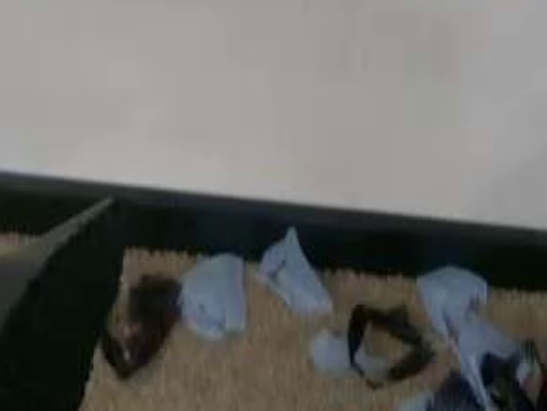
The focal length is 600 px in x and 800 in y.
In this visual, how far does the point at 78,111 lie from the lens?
16.27 inches

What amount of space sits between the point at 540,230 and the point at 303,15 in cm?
21.9

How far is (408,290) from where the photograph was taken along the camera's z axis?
45.0 centimetres

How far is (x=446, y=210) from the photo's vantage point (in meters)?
0.428

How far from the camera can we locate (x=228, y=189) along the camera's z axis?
44.1cm

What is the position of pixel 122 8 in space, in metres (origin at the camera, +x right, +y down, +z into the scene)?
(-0.089, -0.088, 0.361)

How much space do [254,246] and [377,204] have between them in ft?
0.317

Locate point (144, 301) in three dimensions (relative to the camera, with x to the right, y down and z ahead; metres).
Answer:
(-0.097, 0.055, 0.454)

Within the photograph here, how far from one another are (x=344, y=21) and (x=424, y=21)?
1.84 inches

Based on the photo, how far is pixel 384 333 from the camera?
0.436 metres

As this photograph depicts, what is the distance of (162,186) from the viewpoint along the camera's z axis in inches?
17.59

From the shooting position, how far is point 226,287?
0.454 m

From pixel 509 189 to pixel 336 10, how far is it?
16.3 centimetres

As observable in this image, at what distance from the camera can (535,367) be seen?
0.415m

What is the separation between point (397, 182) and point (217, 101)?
0.133 m

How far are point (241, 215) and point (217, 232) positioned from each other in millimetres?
23

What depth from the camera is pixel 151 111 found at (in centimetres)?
40.7

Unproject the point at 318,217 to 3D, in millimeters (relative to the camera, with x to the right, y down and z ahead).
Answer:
(34, 7, 440)
